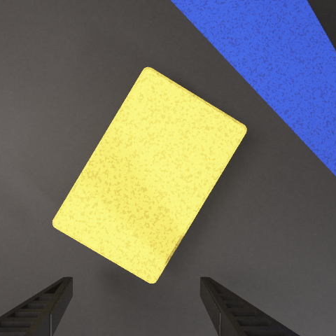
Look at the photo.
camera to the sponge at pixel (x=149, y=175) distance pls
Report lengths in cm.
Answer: 16.0 centimeters
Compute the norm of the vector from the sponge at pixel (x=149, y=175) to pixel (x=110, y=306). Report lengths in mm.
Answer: 101 millimeters
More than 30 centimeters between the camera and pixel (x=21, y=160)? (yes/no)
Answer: no
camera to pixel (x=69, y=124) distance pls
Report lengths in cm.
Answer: 18.8 centimeters
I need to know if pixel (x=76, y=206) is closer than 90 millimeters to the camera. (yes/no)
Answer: no
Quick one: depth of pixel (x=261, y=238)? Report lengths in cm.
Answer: 20.2 centimeters
